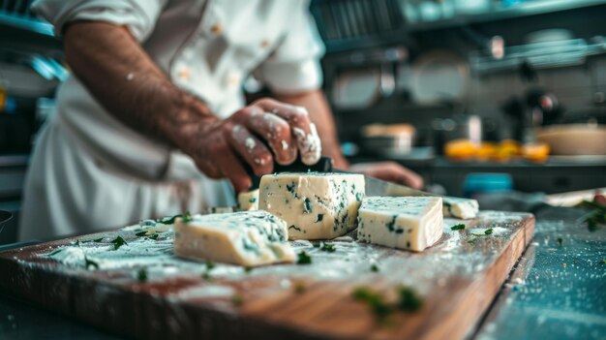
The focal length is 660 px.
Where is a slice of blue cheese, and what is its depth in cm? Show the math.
Location: (234, 238)
Edges: (174, 235), (289, 244)
Span in the image = √((289 - 174)² + (244 - 235)²) = 115 px
Actual span ≈ 10.0 cm
Distance from the camera = focal length × actual span / span in the image = 660 × 10.0 / 115 = 57.4 cm
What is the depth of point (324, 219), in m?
0.67
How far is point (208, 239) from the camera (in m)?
0.57
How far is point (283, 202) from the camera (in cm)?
68.5
